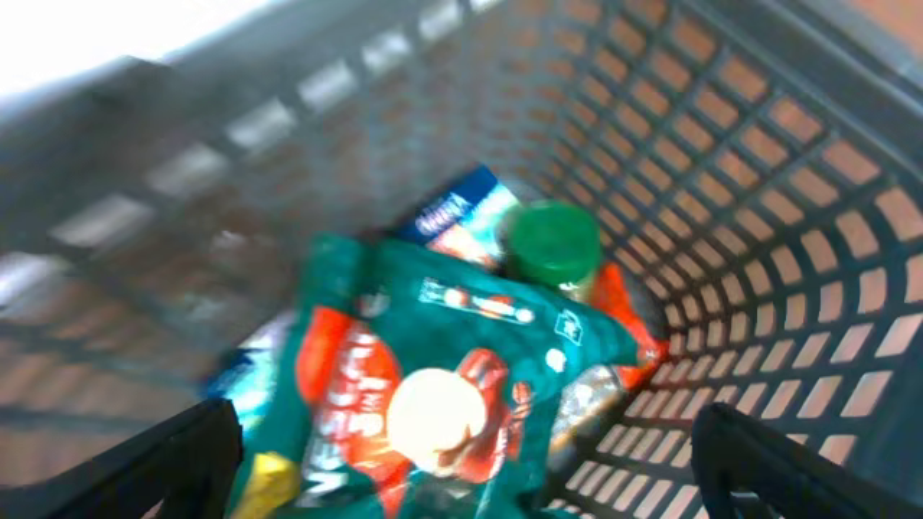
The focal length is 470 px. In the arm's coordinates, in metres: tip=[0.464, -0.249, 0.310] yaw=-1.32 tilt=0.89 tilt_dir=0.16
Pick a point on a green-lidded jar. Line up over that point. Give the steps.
Green-lidded jar: at (555, 251)
Going straight down, the gripper lands at: (426, 451)
Offset right in the picture ≈ 0.087 m
Offset up in the picture ≈ 0.133 m
Picture right, in the arm's axes = (cos(yaw), sin(yaw)) = (cos(-1.32), sin(-1.32)) = (0.248, -0.969)
Picture up, in the arm's axes = (-sin(yaw), cos(yaw)) = (0.969, 0.248)
Move = offset right * picture right + offset up * picture up = 0.087 * (0.248, -0.969) + 0.133 * (0.969, 0.248) = (0.150, -0.051) m
Target = tip + move = (0.464, -0.249) + (0.150, -0.051) = (0.614, -0.300) m
Length of the move = sqrt(0.150^2 + (-0.051)^2) = 0.158 m
Lined up to begin with (within 0.02 m)? 0.158 >= 0.02, so no
